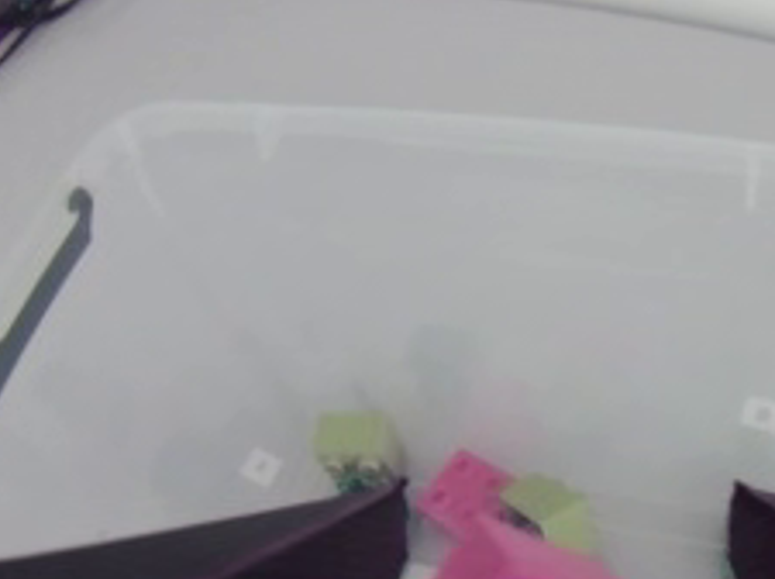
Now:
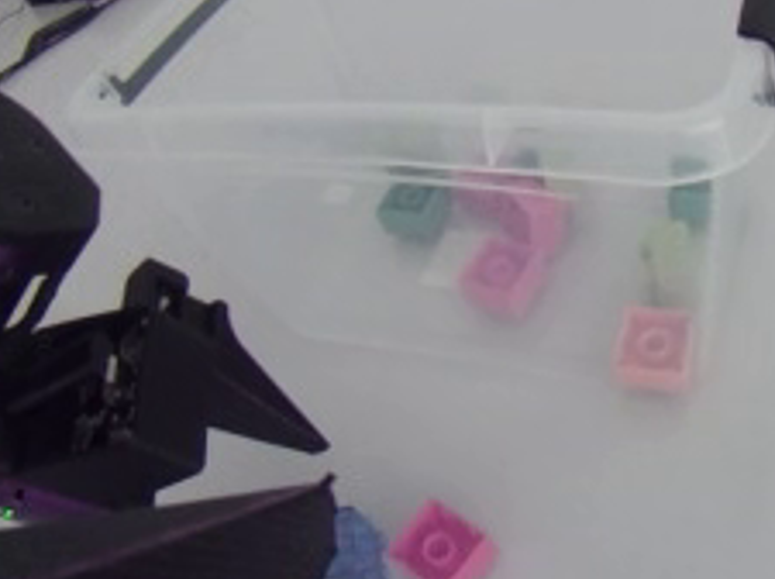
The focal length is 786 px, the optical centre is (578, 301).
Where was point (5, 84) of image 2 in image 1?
out of view
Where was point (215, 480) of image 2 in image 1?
out of view
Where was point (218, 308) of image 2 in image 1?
out of view
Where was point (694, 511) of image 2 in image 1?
out of view
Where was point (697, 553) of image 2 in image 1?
out of view
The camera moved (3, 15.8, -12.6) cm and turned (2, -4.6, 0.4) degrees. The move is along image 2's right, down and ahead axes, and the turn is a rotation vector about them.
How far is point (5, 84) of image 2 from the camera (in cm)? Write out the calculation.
In image 1: out of view, so can't triangulate
Depth by eye ~ 76.5 cm
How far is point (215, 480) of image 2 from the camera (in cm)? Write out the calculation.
In image 1: out of view, so can't triangulate
Depth by eye ~ 35.9 cm
